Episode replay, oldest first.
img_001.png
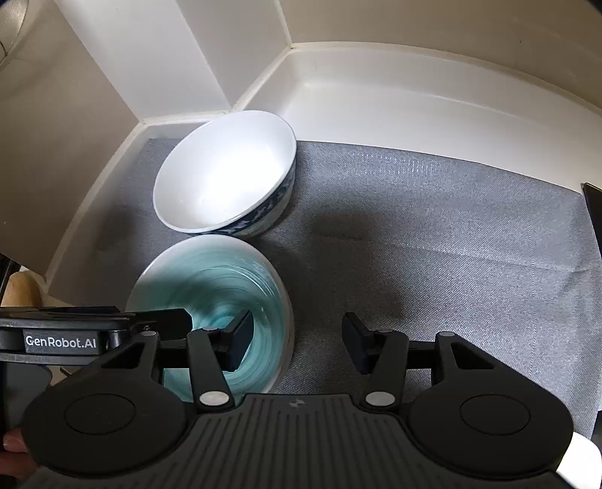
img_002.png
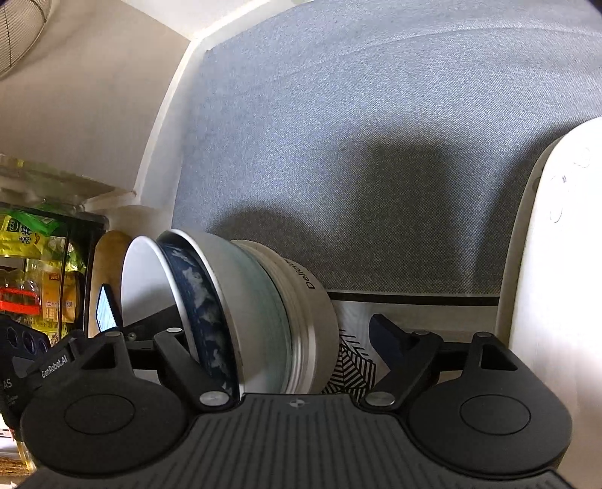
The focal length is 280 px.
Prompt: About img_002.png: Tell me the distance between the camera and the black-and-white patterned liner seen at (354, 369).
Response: Somewhere near 163 mm.

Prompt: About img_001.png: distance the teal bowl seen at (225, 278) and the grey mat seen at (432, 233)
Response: Roughly 151 mm in a straight line.

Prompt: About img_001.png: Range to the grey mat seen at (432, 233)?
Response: It's about 195 mm away.

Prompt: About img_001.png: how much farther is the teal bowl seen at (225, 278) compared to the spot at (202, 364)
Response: Looks like 100 mm.

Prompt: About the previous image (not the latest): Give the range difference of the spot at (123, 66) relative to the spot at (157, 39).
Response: I'd say 34 mm.

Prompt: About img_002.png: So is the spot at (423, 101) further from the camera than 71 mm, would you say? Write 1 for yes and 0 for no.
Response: 1

